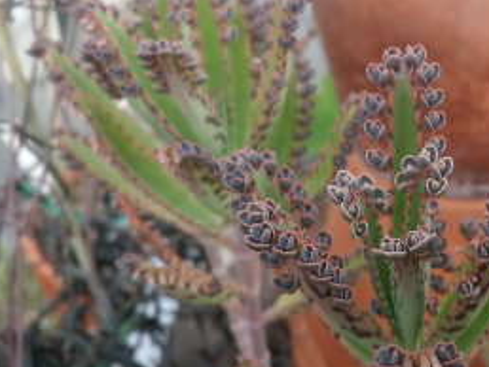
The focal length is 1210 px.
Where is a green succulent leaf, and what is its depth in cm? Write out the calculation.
Position in the image: (133, 148)
Edge pixels: (52, 52), (211, 231)
Size in pixels = √((211 - 52)² + (231 - 52)²) = 239 px
Actual size ≈ 9.6 cm
Depth = focal length · actual size / size in pixels = 1210 · 9.6 / 239 = 48.6 cm
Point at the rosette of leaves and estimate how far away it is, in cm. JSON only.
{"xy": [196, 114], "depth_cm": 45.7}
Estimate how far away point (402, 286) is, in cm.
37.1
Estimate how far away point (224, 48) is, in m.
0.485
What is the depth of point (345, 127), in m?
0.475
